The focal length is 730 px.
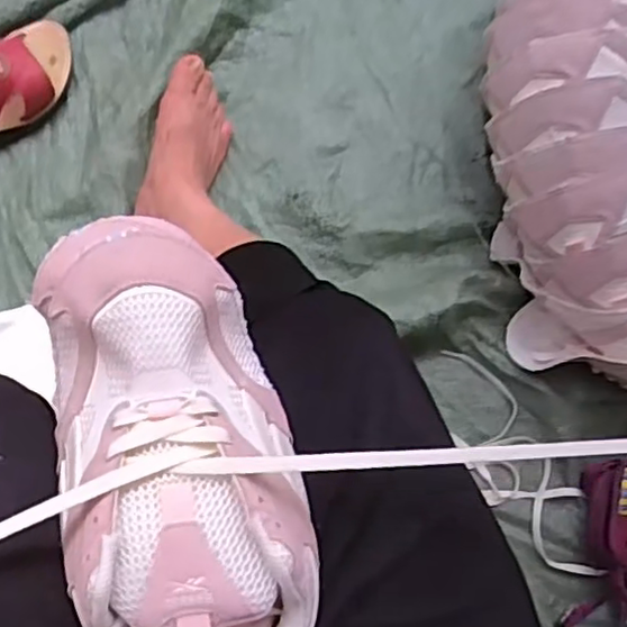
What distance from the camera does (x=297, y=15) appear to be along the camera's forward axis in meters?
0.86

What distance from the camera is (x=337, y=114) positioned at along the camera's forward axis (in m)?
0.83

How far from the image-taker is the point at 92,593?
0.30 metres

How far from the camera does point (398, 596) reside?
36.6 cm

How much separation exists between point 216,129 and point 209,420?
1.682ft

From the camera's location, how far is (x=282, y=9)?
0.86 meters

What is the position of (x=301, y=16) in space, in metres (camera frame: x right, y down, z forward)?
(-0.018, -0.308, 0.864)

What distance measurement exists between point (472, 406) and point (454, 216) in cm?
19.8

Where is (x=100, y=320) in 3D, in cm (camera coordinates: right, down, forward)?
(-10.5, 0.5, 35.4)

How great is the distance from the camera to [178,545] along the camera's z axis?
320 mm

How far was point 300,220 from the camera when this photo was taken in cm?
78.2

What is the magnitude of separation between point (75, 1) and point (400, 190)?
15.45 inches

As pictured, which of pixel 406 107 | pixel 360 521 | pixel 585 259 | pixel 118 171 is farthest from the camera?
pixel 406 107

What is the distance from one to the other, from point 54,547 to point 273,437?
4.98 inches

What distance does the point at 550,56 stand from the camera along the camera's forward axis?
2.349ft

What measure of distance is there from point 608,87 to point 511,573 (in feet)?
1.50

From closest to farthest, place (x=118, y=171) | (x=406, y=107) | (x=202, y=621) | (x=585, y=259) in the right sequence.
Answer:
(x=202, y=621) → (x=585, y=259) → (x=118, y=171) → (x=406, y=107)

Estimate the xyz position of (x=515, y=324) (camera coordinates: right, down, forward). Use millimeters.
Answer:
(208, 18, 794)

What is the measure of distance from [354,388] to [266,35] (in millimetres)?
556

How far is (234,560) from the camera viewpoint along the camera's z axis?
0.32 meters

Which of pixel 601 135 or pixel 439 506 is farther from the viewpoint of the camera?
pixel 601 135

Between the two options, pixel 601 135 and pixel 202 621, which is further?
pixel 601 135

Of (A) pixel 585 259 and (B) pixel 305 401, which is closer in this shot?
(B) pixel 305 401
